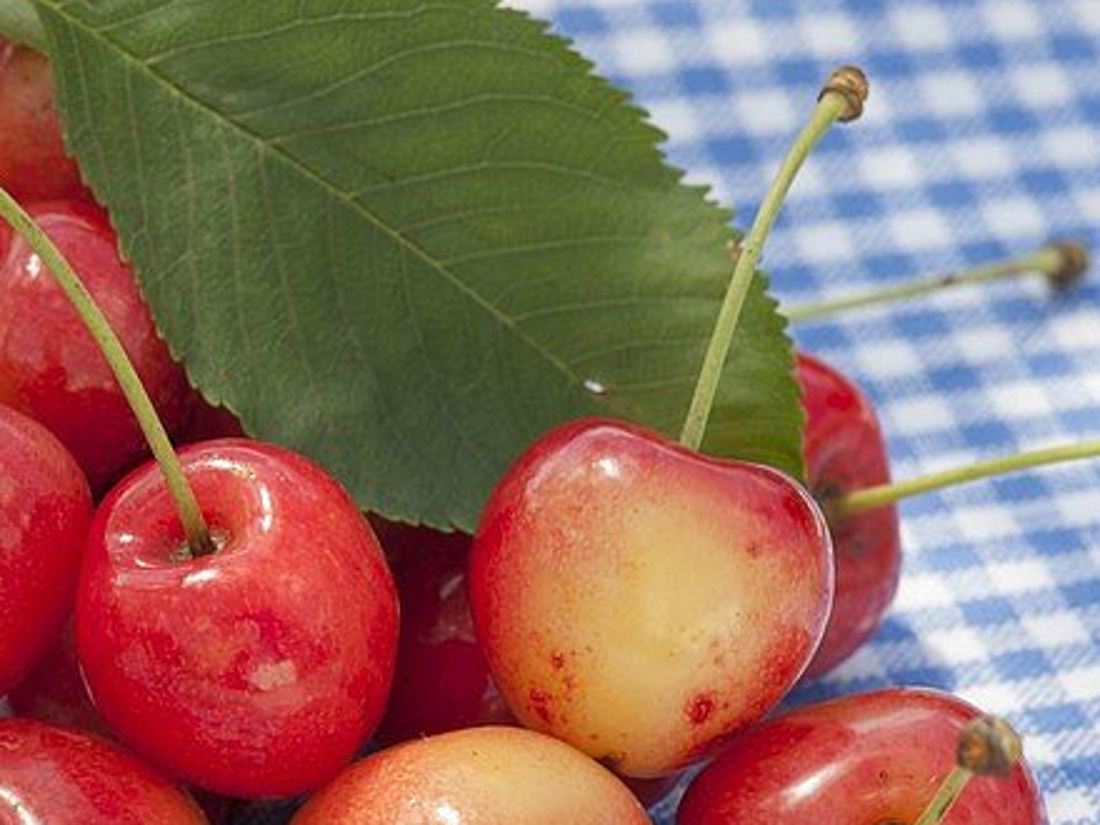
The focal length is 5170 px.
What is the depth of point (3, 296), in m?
0.332
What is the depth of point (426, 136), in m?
0.336
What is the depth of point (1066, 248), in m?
0.402
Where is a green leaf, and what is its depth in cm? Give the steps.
Position in the image: (403, 223)
Endpoints: (46, 13), (798, 443)
Apparent size = sqrt((798 - 46)^2 + (443 - 13)^2) = 866 px
Actual size ≈ 5.6 cm
Depth = focal length * actual size / apparent size = 5170 * 5.6 / 866 = 33.4 cm
